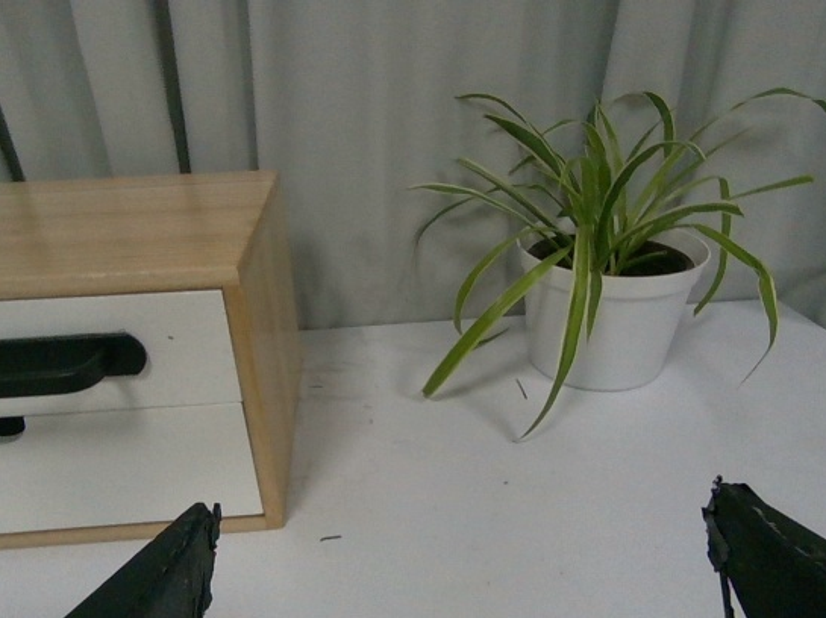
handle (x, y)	(15, 367)
